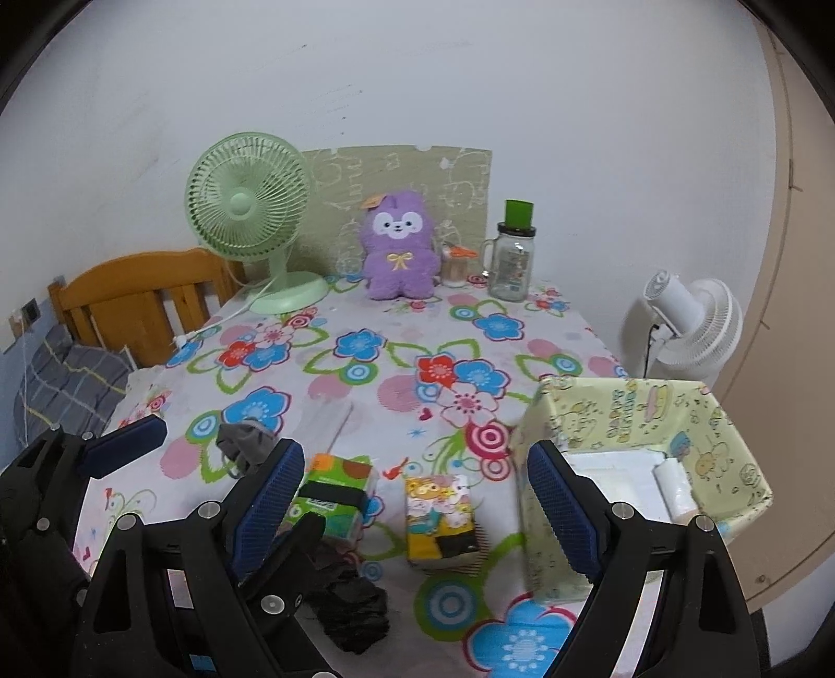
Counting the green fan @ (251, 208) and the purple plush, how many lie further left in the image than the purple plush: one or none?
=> one
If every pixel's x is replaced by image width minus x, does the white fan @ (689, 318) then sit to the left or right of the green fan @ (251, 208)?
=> left
